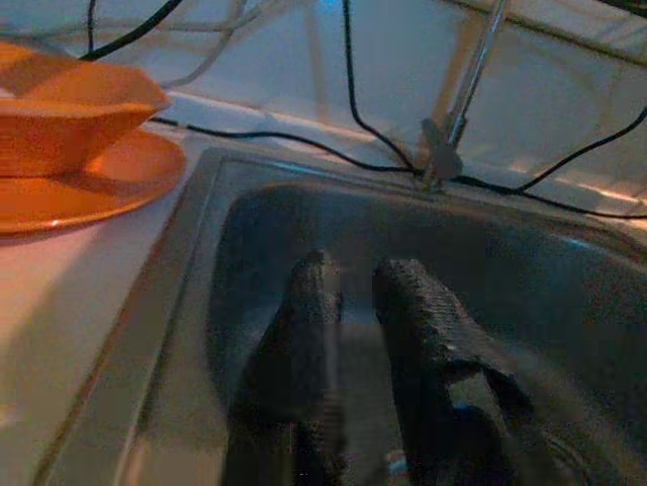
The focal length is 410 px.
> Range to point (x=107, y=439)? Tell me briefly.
Along the camera's viewing axis, point (x=107, y=439) is 4.9 inches out.
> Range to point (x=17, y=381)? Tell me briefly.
Along the camera's viewing axis, point (x=17, y=381) is 5.4 inches out.
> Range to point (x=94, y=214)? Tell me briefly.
Along the camera's viewing axis, point (x=94, y=214) is 9.1 inches out.
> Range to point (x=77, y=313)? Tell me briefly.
Along the camera's viewing axis, point (x=77, y=313) is 6.8 inches out.
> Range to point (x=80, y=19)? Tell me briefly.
Along the camera's viewing axis, point (x=80, y=19) is 15.2 inches out.
